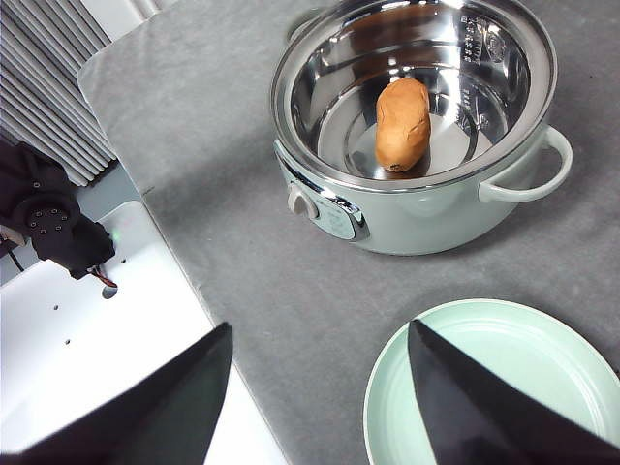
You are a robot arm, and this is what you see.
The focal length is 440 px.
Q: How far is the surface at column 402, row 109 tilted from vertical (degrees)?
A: Around 82°
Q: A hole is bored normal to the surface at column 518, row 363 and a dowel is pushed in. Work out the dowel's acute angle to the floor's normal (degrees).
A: Around 4°
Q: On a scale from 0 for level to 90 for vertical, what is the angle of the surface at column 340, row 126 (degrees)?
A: Around 21°
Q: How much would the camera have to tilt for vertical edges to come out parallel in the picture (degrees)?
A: Around 59°
